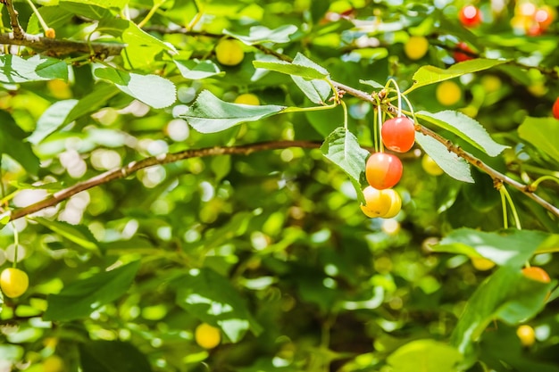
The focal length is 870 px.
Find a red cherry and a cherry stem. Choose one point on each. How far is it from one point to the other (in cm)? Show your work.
Red cherry: at (383, 170), depth ~ 46.2 cm
Cherry stem: at (380, 129), depth ~ 46.2 cm
Difference in the image plane ~ 2.2 cm
Depth difference = 46.2 - 46.2 = 0.0 cm
Total distance = sqrt(difference in the image plane**2 + depth difference**2) = sqrt(2.2**2 + 0.0**2) = 2.2 cm
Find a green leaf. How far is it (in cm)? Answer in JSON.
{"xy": [495, 244], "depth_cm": 41.0}
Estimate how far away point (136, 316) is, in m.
0.729
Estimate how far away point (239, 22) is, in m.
0.613
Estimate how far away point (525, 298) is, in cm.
39.5
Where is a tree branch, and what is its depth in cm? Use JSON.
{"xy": [152, 162], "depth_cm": 57.5}
